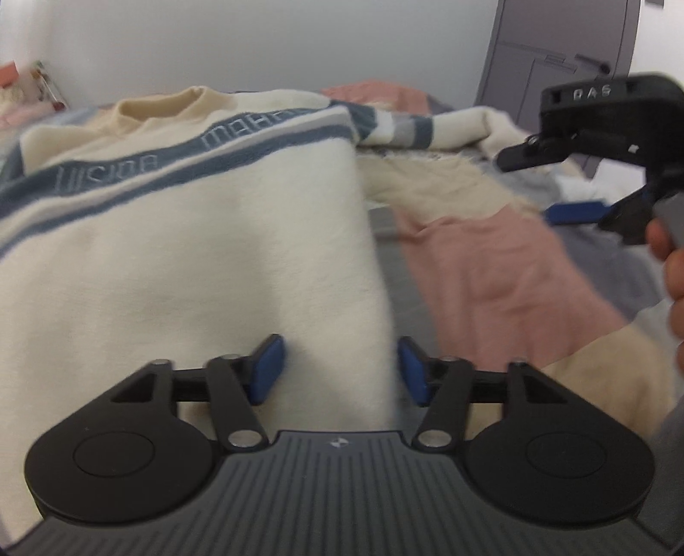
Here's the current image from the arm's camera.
(1) Which of the point at (387, 33) or the point at (107, 327) is the shorter distance from the camera? Reply in plain English.
Solution: Closer: the point at (107, 327)
(2) Which of the point at (99, 227) or the point at (166, 370) is the shorter distance from the camera? Reply in plain English.
Solution: Closer: the point at (166, 370)
(3) Which of the point at (529, 51) or the point at (157, 395) is the shorter distance from the camera? Reply in plain English.
Solution: Closer: the point at (157, 395)
(4) I want to know how far the point at (154, 223) is from the camera. Reply in plain English.
Solution: Approximately 0.189 metres.
(5) Calculate the distance from the point at (154, 223) to the point at (387, 33). Reply in plain English.
Solution: I'd say 1.713 metres.
